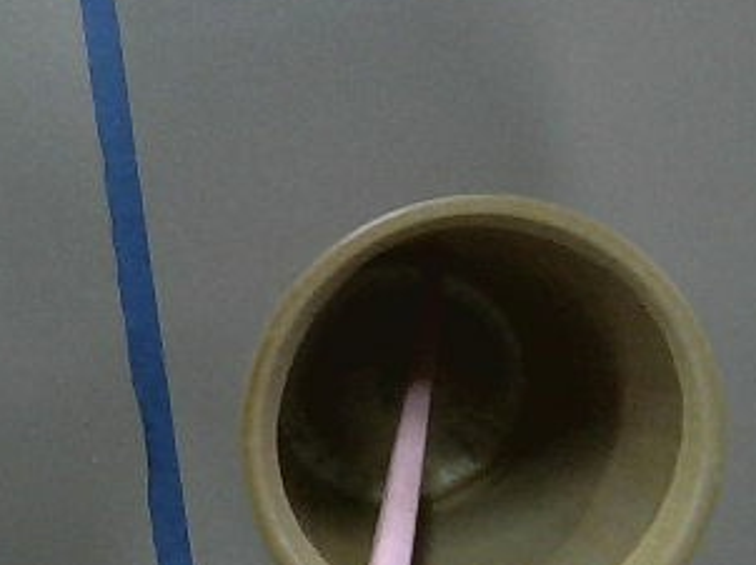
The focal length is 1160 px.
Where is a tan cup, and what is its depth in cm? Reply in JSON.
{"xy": [594, 496], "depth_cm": 23.8}
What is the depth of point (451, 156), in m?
0.324
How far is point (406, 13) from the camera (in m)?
0.324
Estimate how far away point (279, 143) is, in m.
0.326
